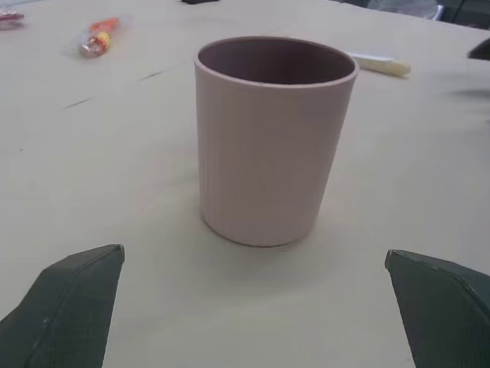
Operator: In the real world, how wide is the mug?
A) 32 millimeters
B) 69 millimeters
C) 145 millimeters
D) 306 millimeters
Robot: B
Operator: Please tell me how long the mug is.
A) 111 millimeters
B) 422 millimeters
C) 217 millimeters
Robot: A
